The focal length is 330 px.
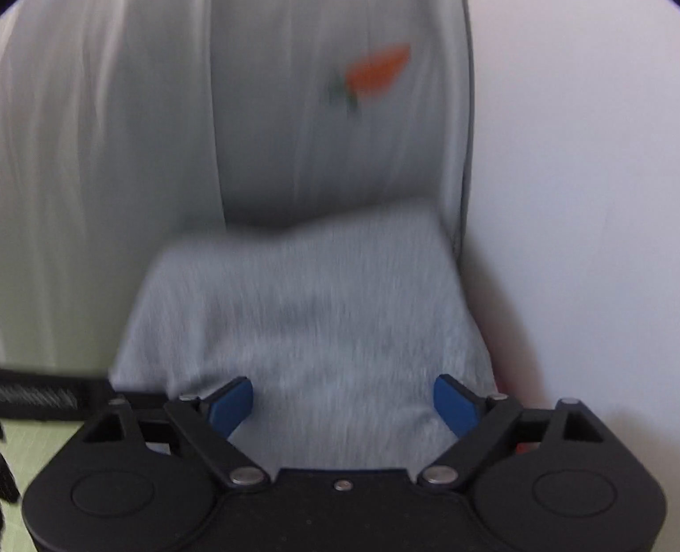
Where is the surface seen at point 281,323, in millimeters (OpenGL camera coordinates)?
(-29, -24, -162)

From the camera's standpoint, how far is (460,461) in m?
0.06

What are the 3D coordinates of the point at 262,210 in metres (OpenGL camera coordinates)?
(-0.061, 0.051, -0.249)

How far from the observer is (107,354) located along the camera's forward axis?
0.32 m

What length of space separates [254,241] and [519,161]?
17.7 cm

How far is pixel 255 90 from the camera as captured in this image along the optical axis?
18.4 centimetres

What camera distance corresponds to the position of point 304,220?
25.6 cm

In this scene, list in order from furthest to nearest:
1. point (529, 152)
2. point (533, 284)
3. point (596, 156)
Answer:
1. point (533, 284)
2. point (529, 152)
3. point (596, 156)

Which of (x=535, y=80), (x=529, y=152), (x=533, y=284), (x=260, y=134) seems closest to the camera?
(x=535, y=80)

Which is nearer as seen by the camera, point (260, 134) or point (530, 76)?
point (530, 76)

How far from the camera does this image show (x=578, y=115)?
0.10 m

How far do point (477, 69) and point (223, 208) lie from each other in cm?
21.2

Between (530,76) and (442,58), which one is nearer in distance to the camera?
(530,76)

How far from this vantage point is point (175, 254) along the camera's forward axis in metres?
0.21

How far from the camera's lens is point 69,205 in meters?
0.20

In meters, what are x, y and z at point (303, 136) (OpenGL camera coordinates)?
(-0.025, 0.096, -0.210)

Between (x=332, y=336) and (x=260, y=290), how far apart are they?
48 mm

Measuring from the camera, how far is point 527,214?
168mm

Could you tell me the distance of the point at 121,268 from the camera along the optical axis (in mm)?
257

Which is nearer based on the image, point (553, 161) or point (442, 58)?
point (553, 161)

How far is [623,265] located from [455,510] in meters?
0.12

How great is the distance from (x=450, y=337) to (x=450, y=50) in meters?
0.18

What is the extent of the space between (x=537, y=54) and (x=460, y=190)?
0.13 m
